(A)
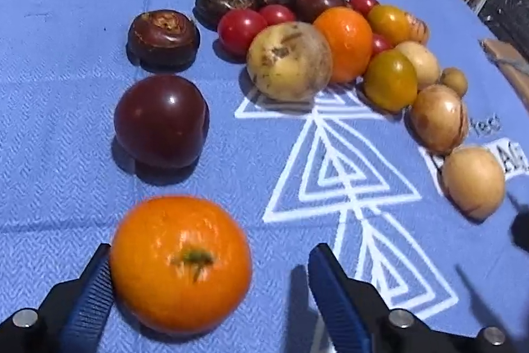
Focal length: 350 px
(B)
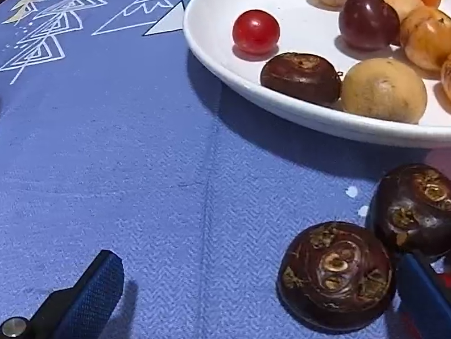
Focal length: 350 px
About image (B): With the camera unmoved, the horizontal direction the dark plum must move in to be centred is left.
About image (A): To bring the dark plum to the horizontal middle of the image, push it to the right.
